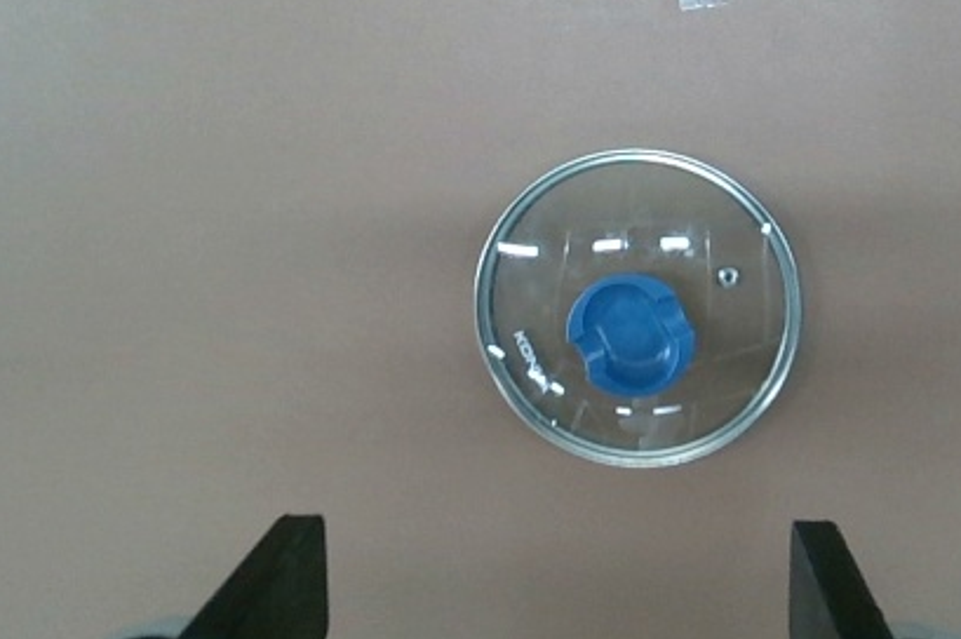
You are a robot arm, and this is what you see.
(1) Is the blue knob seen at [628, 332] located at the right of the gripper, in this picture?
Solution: yes
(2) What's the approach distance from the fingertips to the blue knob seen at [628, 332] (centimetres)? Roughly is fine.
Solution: The blue knob seen at [628, 332] is 27 centimetres ahead.
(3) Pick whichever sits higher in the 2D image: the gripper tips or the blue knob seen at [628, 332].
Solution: In the 2D image, the blue knob seen at [628, 332] appears higher than the gripper tips.
